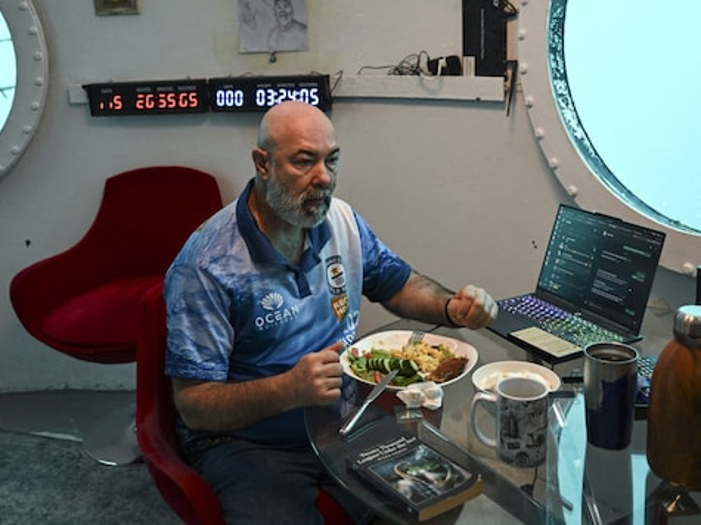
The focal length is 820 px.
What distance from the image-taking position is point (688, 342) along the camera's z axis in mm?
1154

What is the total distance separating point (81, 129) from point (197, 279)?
5.03ft

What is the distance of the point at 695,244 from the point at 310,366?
1.13 metres

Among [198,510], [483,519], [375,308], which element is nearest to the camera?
[483,519]

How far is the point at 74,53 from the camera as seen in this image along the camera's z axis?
2878 mm

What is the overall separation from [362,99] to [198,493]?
1.52 meters

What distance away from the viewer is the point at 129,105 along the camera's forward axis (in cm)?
285

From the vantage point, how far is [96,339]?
2.59 m

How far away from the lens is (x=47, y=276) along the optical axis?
110 inches

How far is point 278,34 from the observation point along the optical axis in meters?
2.69

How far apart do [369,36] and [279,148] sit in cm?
94

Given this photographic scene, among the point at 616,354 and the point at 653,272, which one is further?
the point at 653,272

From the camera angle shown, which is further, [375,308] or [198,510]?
[375,308]

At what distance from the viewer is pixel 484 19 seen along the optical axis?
2365mm

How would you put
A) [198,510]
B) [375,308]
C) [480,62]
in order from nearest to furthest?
1. [198,510]
2. [480,62]
3. [375,308]

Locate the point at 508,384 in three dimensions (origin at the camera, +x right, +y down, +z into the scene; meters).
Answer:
(0.26, 0.20, 1.35)

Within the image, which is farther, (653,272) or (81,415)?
(81,415)

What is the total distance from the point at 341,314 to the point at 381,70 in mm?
1017

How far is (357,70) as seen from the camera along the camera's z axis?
2.63 m

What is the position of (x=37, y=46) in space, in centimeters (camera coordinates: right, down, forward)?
(-108, -75, 284)

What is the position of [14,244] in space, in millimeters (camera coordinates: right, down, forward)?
(-1268, -70, 3109)

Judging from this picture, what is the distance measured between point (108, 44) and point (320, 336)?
61.8 inches

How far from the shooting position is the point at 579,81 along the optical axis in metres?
2.32
